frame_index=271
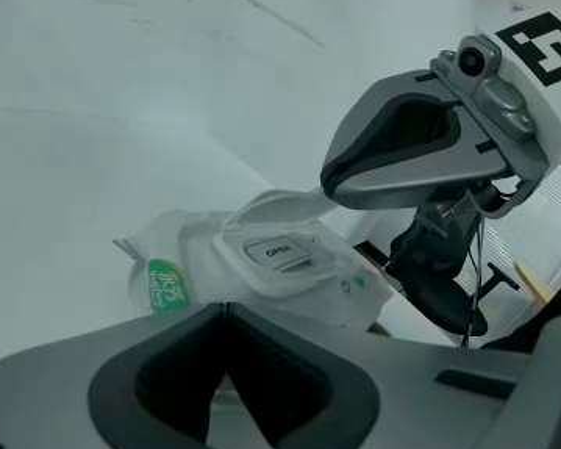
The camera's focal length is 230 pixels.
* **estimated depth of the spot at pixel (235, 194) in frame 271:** 12.8 in.
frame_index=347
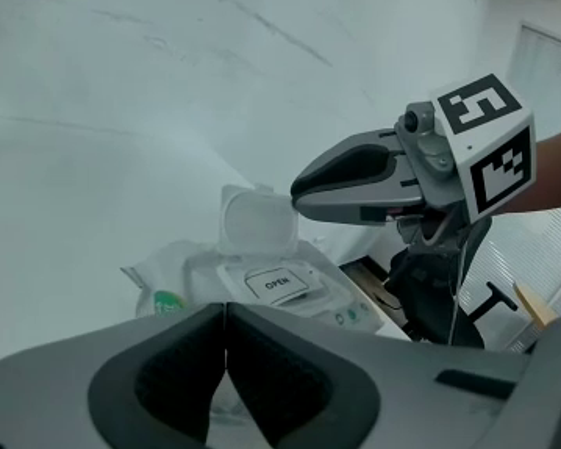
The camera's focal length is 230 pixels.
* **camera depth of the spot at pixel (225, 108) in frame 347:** 20.0 in.
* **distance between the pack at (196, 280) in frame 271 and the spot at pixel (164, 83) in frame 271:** 17.7 in.
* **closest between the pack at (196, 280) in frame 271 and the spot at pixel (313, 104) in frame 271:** The pack at (196, 280) in frame 271.
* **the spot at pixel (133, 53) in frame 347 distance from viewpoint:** 12.0 in.
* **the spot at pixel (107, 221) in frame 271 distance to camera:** 6.9 in.
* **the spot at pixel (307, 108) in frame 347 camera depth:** 27.0 in.
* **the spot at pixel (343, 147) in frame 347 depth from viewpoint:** 9.0 in.
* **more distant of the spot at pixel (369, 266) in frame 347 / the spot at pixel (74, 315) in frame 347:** The spot at pixel (369, 266) in frame 347.
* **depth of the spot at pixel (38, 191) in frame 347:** 6.8 in.
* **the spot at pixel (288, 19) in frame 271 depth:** 18.7 in.
